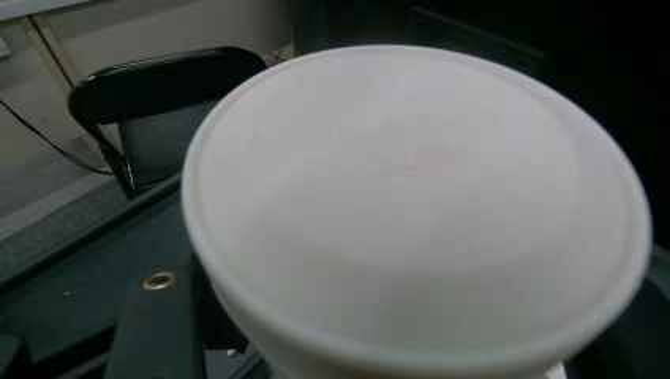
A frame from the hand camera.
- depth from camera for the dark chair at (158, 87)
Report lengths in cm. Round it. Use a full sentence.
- The dark chair at (158, 87) lies at roughly 76 cm from the camera.
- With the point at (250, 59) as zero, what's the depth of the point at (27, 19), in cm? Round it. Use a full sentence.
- Relative to the point at (250, 59), the point at (27, 19) is further back by 21 cm.
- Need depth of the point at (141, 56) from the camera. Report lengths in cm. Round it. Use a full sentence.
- Relative to the camera, the point at (141, 56) sits at a depth of 126 cm.
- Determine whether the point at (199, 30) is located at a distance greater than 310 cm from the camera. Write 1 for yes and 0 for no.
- 0
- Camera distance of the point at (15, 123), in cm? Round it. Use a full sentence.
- From the viewpoint of this photo, the point at (15, 123) is 110 cm away.
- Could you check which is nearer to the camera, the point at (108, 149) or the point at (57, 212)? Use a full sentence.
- Measured from the camera, the closer of the point at (108, 149) and the point at (57, 212) is the point at (108, 149).
